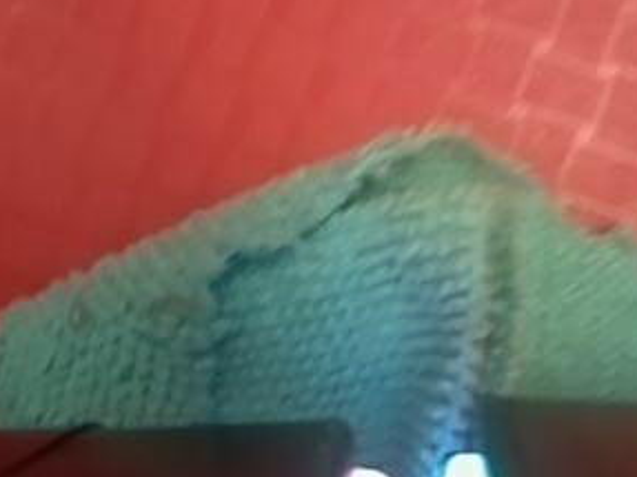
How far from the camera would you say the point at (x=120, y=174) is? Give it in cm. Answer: 9.6cm.
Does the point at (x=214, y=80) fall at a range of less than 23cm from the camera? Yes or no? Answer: Yes.
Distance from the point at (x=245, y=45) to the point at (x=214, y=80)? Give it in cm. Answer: 0.6cm.
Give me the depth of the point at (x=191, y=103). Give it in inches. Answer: 3.7in.
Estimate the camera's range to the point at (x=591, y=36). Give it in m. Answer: 0.087m.
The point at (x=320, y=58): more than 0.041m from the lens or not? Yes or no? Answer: Yes.
